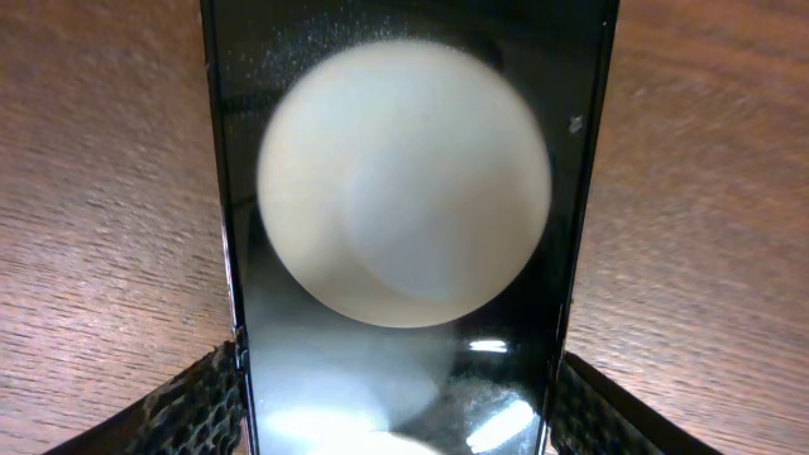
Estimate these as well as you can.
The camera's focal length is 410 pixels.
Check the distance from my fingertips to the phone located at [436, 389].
1.3 centimetres.

